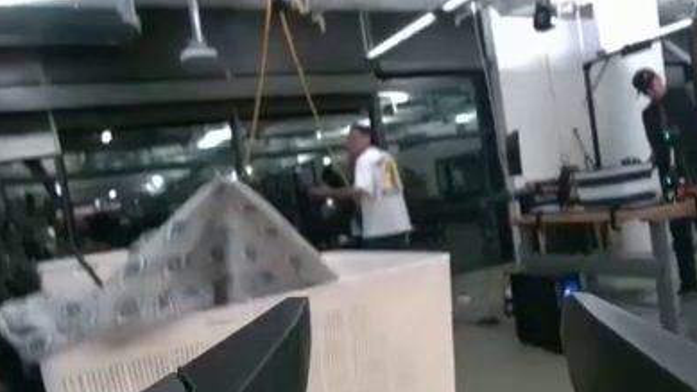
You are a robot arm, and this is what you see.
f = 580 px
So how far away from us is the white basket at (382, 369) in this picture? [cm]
52.6 centimetres

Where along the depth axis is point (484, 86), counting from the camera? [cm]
529.9 centimetres

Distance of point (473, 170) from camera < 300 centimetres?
nope

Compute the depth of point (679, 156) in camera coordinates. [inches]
129.5 inches

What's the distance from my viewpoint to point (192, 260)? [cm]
46.1 centimetres

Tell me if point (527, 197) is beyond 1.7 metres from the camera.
yep

